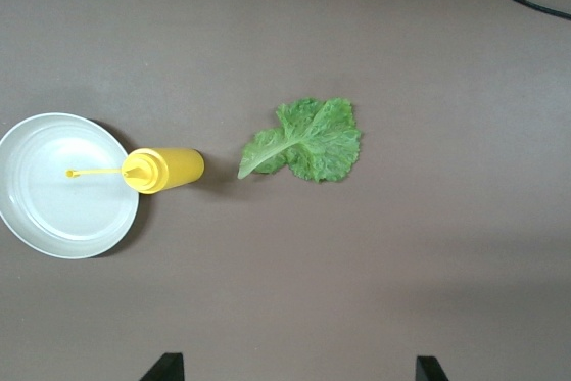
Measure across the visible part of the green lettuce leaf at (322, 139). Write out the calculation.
Real span ≈ 14.1 cm
Edge pixels: (255, 136), (359, 141)
Span in the image = √((359 - 255)² + (141 - 136)²) = 104 px
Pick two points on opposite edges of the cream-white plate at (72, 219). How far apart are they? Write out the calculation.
Real span ≈ 19.6 cm
Edge pixels: (69, 114), (69, 257)
Span in the image = 257 - 114 = 143 px
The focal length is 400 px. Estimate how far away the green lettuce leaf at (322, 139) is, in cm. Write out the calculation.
Depth = focal length × real span / span in the image = 400 × 14.1 / 104 = 54.2 cm
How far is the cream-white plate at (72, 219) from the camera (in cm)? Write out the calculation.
Depth = focal length × real span / span in the image = 400 × 19.6 / 143 = 54.8 cm
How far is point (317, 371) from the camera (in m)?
0.601
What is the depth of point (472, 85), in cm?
53.3
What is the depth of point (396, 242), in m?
0.569
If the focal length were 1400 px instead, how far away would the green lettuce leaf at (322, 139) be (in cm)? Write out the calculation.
Depth = focal length × real span / span in the image = 1400 × 14.1 / 104 = 189.8 cm
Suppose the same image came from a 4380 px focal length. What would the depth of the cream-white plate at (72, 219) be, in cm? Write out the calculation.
Depth = focal length × real span / span in the image = 4380 × 19.6 / 143 = 600.3 cm
